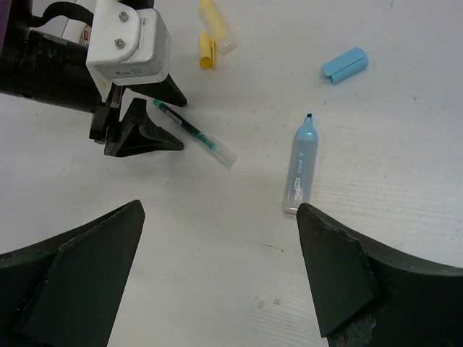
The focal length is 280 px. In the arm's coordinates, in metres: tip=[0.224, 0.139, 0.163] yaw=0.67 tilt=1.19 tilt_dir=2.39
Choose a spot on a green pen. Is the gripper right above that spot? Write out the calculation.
Green pen: at (211, 144)
Going straight down, the gripper lands at: (276, 232)
Error right in the image ~ -0.071 m
Error up in the image ~ 0.102 m
Image right, in the arm's axes = (cos(yaw), sin(yaw)) = (cos(0.67), sin(0.67)) = (0.784, 0.621)
Image up, in the arm's axes = (-sin(yaw), cos(yaw)) = (-0.621, 0.784)
Move = error right * image right + error up * image up = -0.071 * (0.784, 0.621) + 0.102 * (-0.621, 0.784) = (-0.119, 0.036) m
Target = tip + move = (0.224, 0.139) + (-0.119, 0.036) = (0.105, 0.175) m
Length of the move = sqrt((-0.119)**2 + 0.036**2) = 0.124 m
Lined up (within 0.02 m)? 0.124 >= 0.02, so no
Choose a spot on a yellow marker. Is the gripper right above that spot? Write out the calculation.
Yellow marker: at (214, 22)
Going straight down, the gripper lands at: (276, 232)
Error right in the image ~ -0.064 m
Error up in the image ~ 0.259 m
Image right, in the arm's axes = (cos(yaw), sin(yaw)) = (cos(0.67), sin(0.67)) = (0.784, 0.621)
Image up, in the arm's axes = (-sin(yaw), cos(yaw)) = (-0.621, 0.784)
Move = error right * image right + error up * image up = -0.064 * (0.784, 0.621) + 0.259 * (-0.621, 0.784) = (-0.211, 0.163) m
Target = tip + move = (0.224, 0.139) + (-0.211, 0.163) = (0.013, 0.302) m
Length of the move = sqrt((-0.211)**2 + 0.163**2) = 0.267 m
Lined up (within 0.02 m)? 0.267 >= 0.02, so no
